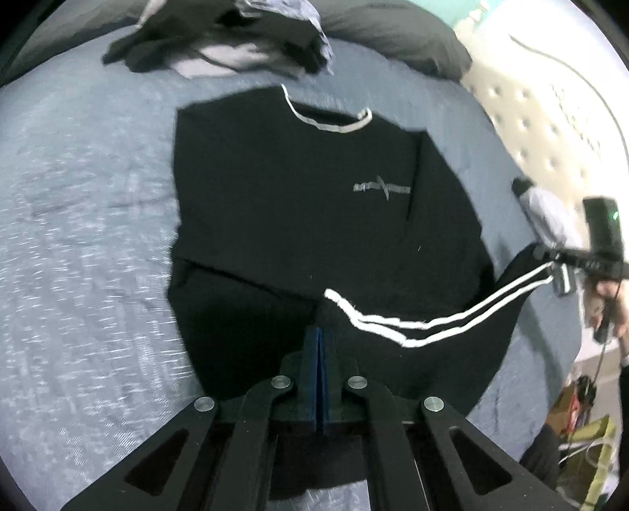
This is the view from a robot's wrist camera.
- Compute the depth of the spot at pixel (319, 198) in camera coordinates. Answer in inches. Number only.
= 9.2
- Say the depth of the spot at pixel (479, 390). Answer in inches. Number only.
= 7.5
- Tell me how far into the scene the spot at pixel (243, 92) sits, measured from the camera. Answer in inches. Number only.
= 9.3
- Check: the spot at pixel (502, 378) nearer than 20 inches to camera? Answer yes or no.
= Yes.
- How far back is the spot at pixel (384, 170) relative to the spot at pixel (251, 208), as seen by the camera, in inches? Number only.
= 4.0
- Estimate the real-world distance between the spot at pixel (502, 378) and the spot at pixel (479, 390). Answer in inches. Number only.
= 4.9
- Is the spot at pixel (176, 273) less than 4 inches out from the lens? Answer yes or no.
= No.
